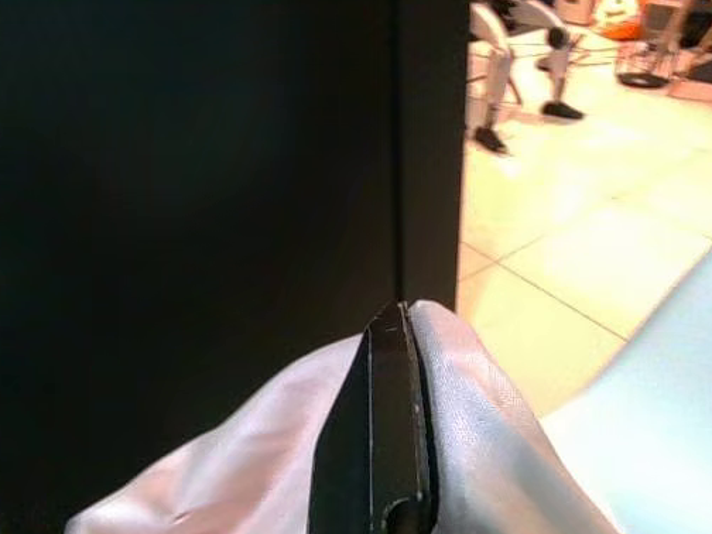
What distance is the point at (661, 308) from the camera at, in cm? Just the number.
47.6
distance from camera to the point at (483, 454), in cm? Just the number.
7.1
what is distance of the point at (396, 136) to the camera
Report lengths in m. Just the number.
0.819
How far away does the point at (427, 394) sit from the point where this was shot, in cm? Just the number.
8.1
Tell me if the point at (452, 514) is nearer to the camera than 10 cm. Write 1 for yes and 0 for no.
1
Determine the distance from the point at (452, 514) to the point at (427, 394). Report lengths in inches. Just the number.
0.7
